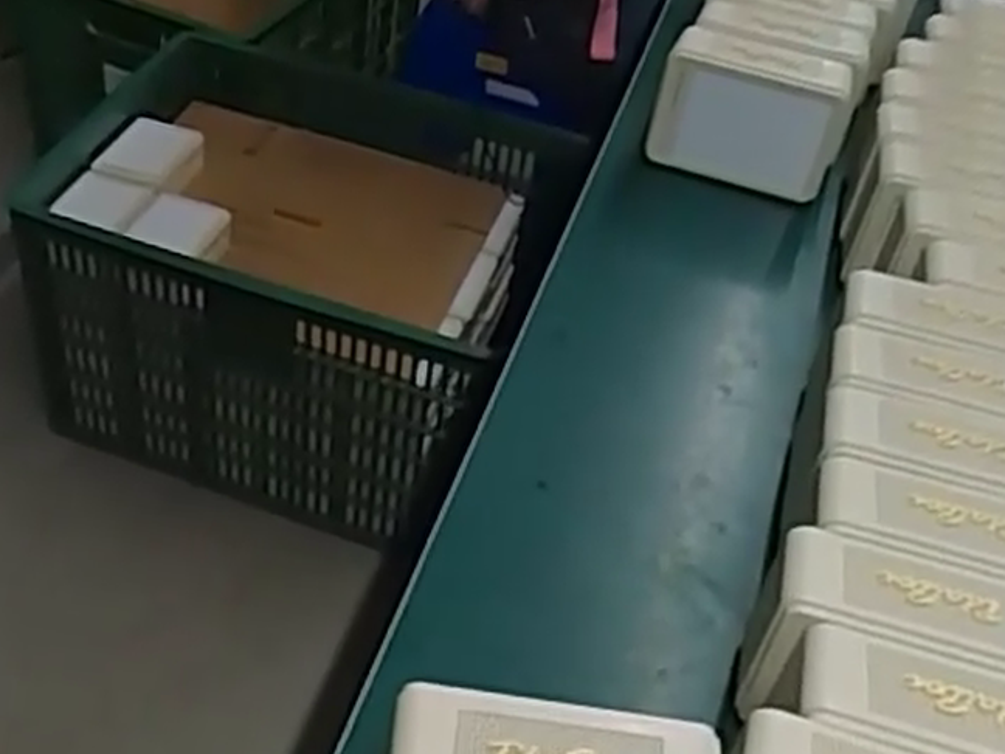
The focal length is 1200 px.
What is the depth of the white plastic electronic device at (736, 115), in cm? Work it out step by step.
Endpoints: (657, 92), (843, 141)
Actual span: about 15.5 cm
Apparent span = sqrt((843 - 657)^2 + (141 - 92)^2) = 192 px
Depth = focal length * actual span / apparent span = 1200 * 15.5 / 192 = 96.9 cm
